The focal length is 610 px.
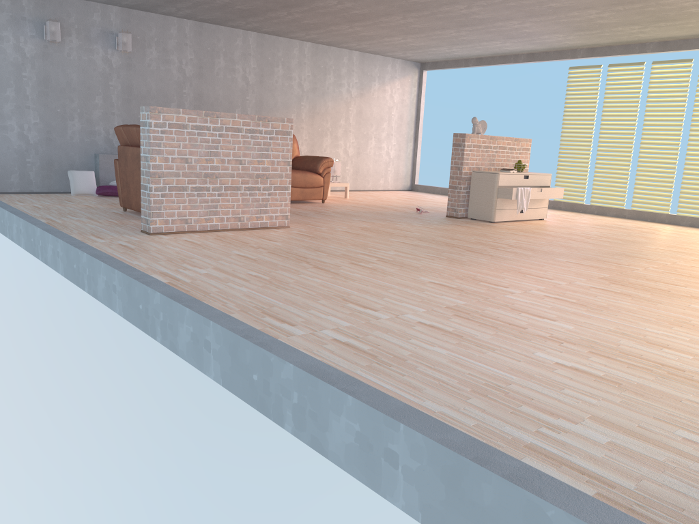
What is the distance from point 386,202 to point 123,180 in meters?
4.15

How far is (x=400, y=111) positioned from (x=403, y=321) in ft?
30.3

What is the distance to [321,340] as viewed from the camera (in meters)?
2.62

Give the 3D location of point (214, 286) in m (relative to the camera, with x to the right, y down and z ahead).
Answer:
(-0.77, 0.14, 3.48)

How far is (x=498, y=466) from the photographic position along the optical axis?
138 centimetres

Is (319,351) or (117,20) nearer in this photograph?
(319,351)

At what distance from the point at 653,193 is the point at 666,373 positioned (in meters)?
7.02

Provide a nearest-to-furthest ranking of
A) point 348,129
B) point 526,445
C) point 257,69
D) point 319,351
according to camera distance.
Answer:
point 526,445, point 319,351, point 257,69, point 348,129

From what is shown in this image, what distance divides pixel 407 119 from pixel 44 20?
6516 millimetres

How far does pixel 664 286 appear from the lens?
4187mm

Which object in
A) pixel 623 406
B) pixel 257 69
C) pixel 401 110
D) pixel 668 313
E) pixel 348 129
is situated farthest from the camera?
pixel 401 110

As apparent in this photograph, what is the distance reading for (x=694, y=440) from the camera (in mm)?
1874

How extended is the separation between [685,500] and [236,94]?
8.83 m

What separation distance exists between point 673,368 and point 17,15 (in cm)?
796

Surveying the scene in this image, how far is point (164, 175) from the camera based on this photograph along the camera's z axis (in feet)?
16.7

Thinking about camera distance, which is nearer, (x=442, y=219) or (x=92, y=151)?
(x=442, y=219)

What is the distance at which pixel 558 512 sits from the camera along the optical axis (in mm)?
1229

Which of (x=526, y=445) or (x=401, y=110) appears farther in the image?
(x=401, y=110)

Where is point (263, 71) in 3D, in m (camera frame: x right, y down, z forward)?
(-1.36, -3.01, 9.59)

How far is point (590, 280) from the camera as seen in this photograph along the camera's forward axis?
13.9 ft

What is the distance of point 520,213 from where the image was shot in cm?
768

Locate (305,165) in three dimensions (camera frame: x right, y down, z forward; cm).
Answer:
(-63, -138, 867)

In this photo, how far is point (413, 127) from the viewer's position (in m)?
11.9
